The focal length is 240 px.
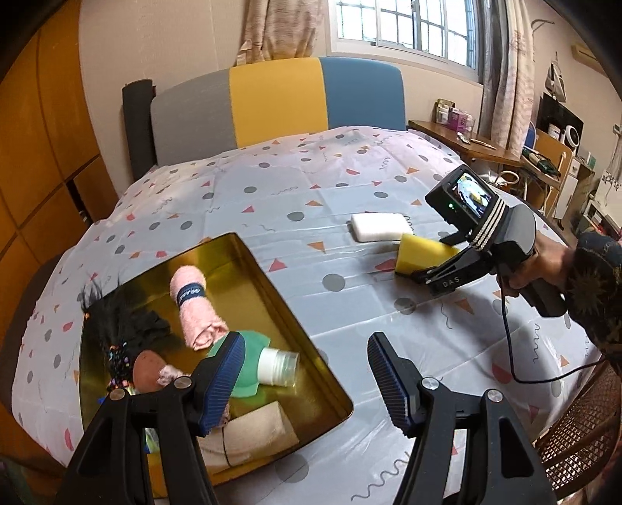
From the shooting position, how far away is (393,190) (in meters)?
0.497

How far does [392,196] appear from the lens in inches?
18.83

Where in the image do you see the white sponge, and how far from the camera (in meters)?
[377, 227], 0.370 meters

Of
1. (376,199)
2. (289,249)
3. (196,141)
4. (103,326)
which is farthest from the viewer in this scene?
(196,141)

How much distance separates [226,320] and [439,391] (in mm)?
263

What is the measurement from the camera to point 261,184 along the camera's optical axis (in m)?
0.551

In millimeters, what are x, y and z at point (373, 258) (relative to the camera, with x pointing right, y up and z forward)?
(102, 19, 350)

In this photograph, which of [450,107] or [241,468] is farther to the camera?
[450,107]

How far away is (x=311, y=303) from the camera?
0.298 meters

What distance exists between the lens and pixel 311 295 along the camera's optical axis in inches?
12.01

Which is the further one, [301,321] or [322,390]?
[301,321]

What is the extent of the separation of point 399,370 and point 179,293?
26.1cm

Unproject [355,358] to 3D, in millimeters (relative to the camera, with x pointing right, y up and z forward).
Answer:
(54, -94, 242)

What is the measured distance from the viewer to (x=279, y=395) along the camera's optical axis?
216mm

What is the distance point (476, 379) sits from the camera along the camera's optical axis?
0.204 m

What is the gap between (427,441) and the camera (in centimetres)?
4.7

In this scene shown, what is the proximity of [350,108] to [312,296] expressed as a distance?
89.5 centimetres

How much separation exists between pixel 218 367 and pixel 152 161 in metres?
1.203
